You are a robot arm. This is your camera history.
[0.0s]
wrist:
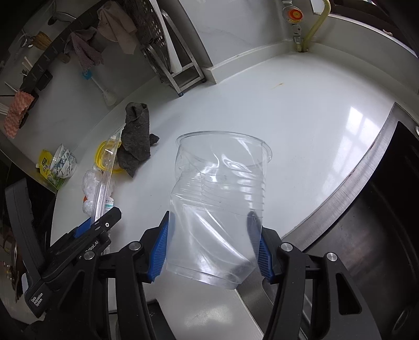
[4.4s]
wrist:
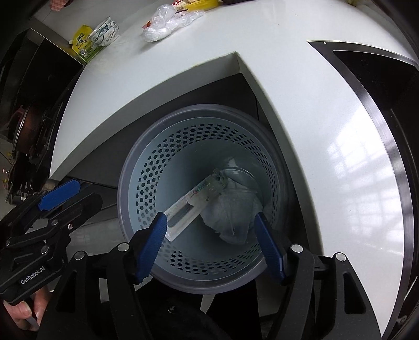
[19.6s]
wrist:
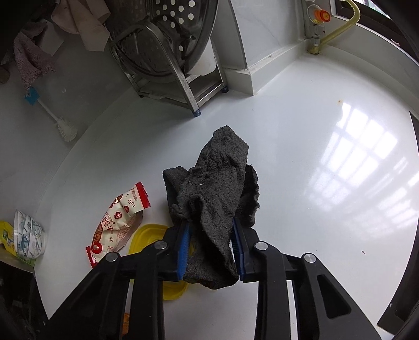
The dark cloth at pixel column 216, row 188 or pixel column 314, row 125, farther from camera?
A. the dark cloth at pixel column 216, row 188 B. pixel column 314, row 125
B
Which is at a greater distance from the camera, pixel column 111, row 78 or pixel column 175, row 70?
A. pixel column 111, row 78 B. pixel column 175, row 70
A
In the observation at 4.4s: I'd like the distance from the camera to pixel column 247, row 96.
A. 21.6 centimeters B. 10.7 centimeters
A
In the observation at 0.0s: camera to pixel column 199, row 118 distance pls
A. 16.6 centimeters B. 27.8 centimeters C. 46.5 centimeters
B
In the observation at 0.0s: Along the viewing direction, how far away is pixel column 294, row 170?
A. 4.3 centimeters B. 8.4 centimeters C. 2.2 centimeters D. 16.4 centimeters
D
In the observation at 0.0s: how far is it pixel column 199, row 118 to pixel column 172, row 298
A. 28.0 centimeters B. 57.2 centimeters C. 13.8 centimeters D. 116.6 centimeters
A
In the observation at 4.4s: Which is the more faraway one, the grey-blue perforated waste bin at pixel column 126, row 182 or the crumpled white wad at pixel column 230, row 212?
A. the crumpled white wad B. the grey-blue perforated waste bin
A
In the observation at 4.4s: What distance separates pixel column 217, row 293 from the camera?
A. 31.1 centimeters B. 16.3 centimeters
B
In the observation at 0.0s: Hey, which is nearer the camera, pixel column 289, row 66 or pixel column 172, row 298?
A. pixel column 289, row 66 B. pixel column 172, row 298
B
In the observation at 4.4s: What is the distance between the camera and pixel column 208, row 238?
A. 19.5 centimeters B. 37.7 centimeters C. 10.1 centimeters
B
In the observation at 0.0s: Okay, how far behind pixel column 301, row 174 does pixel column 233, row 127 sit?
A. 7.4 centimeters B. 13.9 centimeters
A
